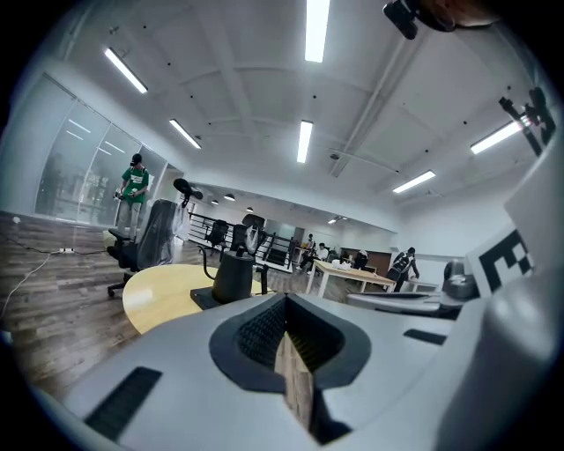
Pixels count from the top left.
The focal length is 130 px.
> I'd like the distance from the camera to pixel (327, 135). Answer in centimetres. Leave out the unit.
305.2
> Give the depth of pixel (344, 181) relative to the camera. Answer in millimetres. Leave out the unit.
4536
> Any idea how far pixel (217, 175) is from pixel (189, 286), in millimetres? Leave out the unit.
5397
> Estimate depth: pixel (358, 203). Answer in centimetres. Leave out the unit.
447.5
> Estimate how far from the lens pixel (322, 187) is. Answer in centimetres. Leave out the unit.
458.2
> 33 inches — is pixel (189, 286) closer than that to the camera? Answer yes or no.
Yes.
